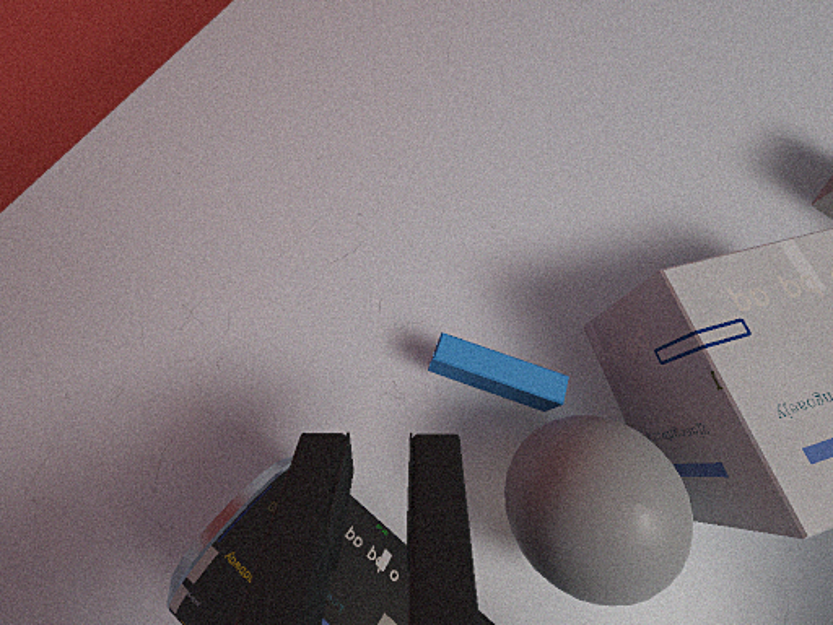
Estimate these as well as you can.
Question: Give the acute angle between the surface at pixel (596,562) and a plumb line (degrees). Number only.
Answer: 52

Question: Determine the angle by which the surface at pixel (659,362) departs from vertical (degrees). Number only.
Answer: 0

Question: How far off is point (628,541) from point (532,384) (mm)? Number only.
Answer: 60

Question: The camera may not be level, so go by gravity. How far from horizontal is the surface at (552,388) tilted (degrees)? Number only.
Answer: 1

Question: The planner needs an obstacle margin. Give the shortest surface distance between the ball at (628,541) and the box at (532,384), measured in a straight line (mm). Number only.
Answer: 6

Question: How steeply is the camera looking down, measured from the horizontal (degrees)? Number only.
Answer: 68

